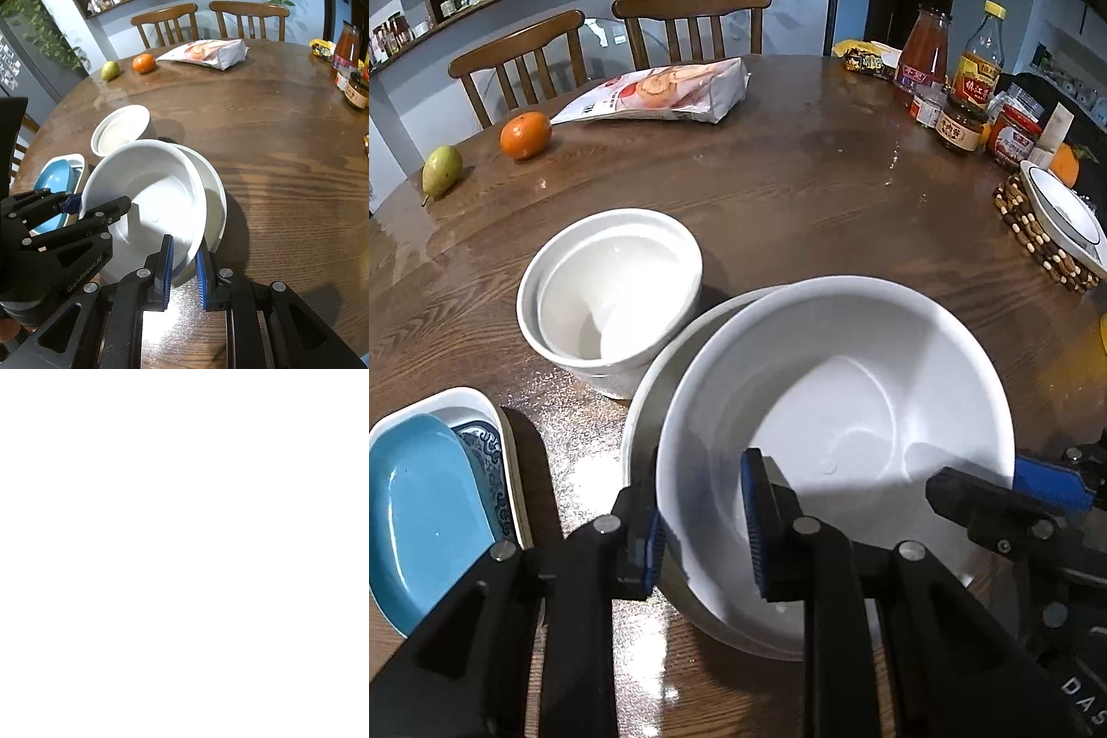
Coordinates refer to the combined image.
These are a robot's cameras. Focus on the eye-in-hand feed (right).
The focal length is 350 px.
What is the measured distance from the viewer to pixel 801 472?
0.132 m

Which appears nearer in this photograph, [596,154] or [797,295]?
[797,295]

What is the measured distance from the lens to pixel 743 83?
0.297m

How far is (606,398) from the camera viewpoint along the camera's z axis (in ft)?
0.580

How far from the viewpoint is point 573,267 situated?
0.511ft

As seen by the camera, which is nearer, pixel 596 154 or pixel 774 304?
pixel 774 304

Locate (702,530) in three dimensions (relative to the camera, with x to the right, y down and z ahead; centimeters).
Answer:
(-1.0, 4.8, 9.5)

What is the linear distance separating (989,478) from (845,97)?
491 millimetres

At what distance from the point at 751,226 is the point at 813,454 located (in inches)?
6.63

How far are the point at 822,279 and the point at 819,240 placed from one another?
0.142 meters

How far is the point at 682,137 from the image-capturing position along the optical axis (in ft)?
0.945

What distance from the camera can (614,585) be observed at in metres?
0.062

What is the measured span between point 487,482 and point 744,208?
242mm

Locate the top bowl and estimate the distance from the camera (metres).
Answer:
(835, 447), 0.134 metres

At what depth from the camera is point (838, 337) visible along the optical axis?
0.123 m

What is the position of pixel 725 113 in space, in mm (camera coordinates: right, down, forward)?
(-8, -264, 289)

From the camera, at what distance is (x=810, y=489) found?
131mm

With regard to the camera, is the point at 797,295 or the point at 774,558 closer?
the point at 774,558
